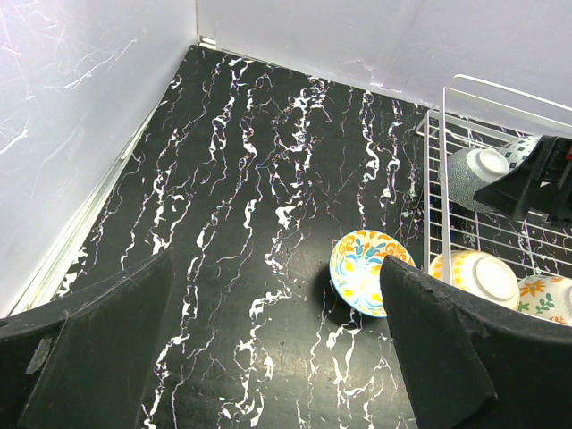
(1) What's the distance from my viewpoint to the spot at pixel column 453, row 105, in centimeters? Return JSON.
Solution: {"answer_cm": 72.2}
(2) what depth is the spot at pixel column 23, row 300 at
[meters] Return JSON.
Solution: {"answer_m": 0.448}
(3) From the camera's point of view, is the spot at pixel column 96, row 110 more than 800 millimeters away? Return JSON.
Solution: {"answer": false}
